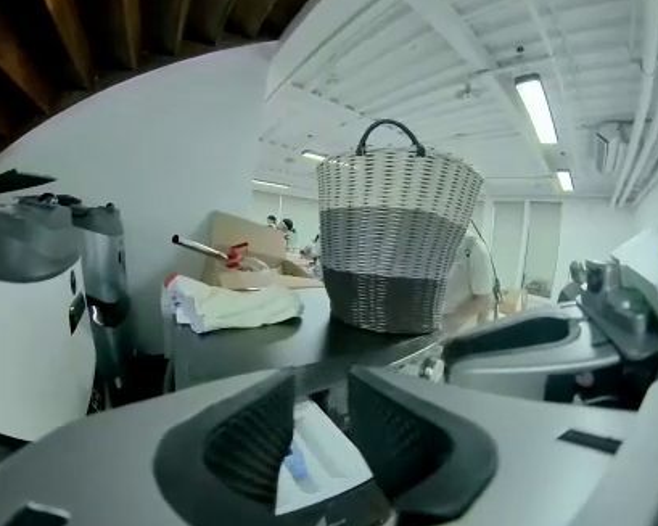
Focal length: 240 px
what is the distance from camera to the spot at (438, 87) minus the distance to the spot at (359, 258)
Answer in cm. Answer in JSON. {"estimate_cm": 134}
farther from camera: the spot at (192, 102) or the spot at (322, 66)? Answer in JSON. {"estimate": "spot at (322, 66)"}
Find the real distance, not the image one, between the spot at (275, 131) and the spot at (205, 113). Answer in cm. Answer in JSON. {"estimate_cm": 226}
